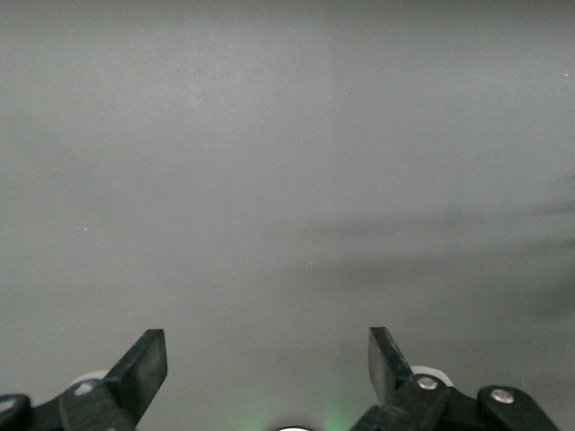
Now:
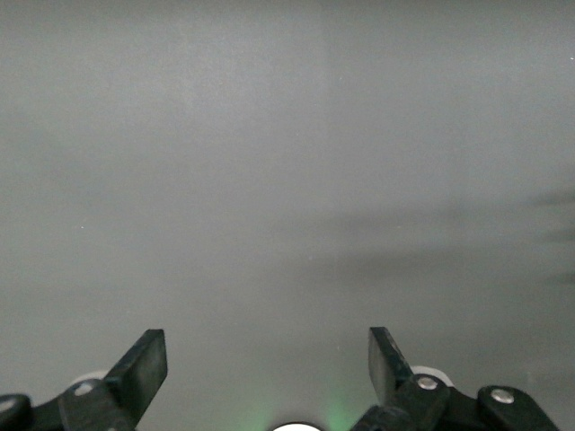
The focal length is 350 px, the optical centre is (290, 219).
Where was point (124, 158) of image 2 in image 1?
[129, 161]
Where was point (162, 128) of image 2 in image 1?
[168, 133]
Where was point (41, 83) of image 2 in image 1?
[49, 86]
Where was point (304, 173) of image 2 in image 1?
[307, 180]
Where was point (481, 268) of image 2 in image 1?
[477, 276]
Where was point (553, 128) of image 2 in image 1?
[549, 141]
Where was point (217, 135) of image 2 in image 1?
[223, 140]
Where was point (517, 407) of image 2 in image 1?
on the gripper
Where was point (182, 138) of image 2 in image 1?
[188, 143]
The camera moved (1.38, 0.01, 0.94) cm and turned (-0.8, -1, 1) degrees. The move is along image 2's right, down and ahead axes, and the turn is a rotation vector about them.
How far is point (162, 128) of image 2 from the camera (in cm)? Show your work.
Same point in image 1: (168, 133)
Lens distortion: small
With the camera's turn undone = (168, 133) rotated by (0.8, 1, -1) degrees = (173, 130)
Shift in x = 173 - 162 = 11 px
Pixels from centre = 173 - 290 = -117 px
Depth = (focal length * move right - pixels from centre * move ahead) / shift = (350 * 1.38 - (-117) * 0.94) / 11 = (483 - (-109.98)) / 11 = 592.98 / 11 = 53.9 cm
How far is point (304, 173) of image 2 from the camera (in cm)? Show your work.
Same point in image 1: (307, 180)
Lens distortion: small
With the camera's turn undone = (307, 180) rotated by (0.8, 1, -1) degrees = (312, 175)
Shift in x = 312 - 304 = 8 px, too small to triangulate
Estimated depth ~ 55.8 cm
